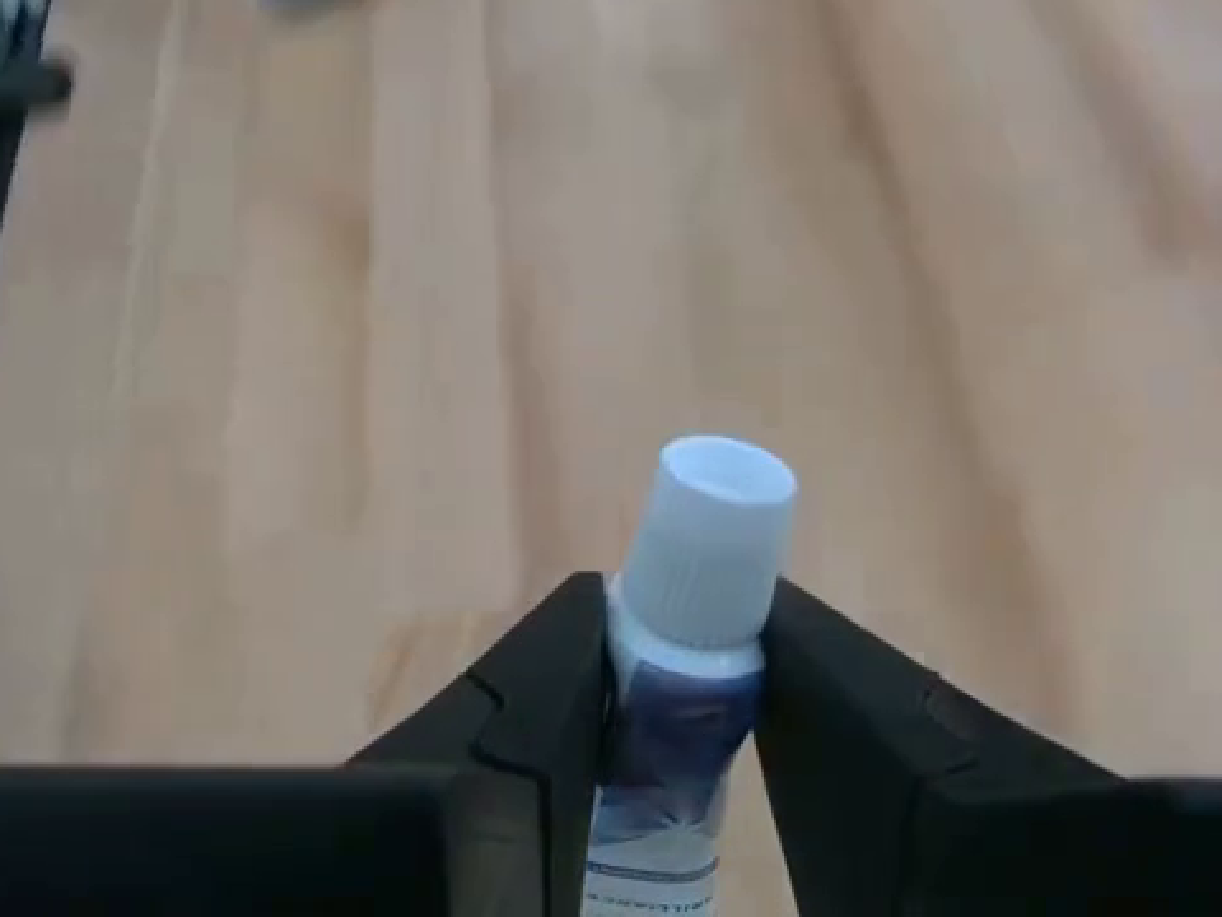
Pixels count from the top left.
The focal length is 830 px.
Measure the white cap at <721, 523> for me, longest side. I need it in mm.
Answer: 24 millimetres
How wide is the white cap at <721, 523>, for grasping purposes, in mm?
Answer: 16 millimetres
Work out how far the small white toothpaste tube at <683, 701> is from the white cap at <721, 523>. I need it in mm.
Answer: 19 millimetres
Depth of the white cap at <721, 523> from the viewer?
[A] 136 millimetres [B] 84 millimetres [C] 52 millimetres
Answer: [B] 84 millimetres
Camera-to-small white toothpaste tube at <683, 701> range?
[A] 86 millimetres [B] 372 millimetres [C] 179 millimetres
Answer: [A] 86 millimetres
